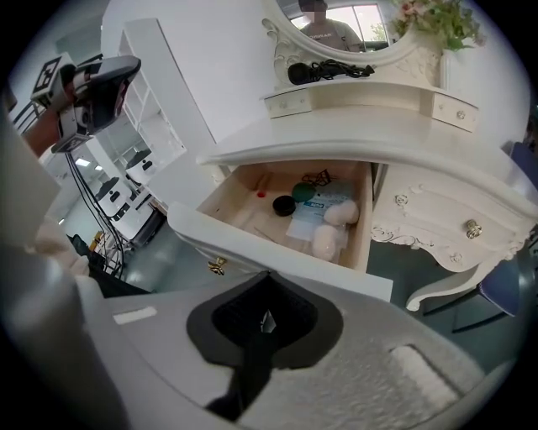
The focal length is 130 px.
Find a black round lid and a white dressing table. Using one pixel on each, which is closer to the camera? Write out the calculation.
Black round lid: pixel (284, 205), depth ≈ 27.7 cm
White dressing table: pixel (361, 126), depth ≈ 16.6 cm
Compare the depths: 16.6 < 27.7
Answer: white dressing table
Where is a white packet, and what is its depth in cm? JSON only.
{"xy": [318, 210], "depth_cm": 24.7}
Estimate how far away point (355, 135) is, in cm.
14.5
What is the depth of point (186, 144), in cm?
72.5
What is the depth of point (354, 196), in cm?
23.5
